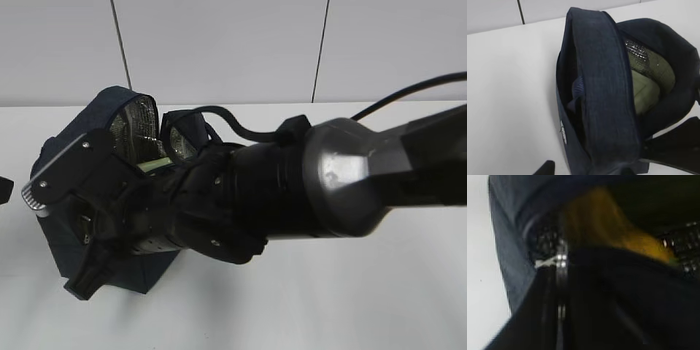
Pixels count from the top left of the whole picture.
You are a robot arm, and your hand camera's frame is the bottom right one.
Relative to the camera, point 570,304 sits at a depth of 3.8 in.
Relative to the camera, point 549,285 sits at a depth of 4.1 in.
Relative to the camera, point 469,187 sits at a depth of 10.5 in.
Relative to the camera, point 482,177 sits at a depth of 10.6 in.
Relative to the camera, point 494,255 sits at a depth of 10.0 in.
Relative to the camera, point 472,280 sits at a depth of 9.7 in.
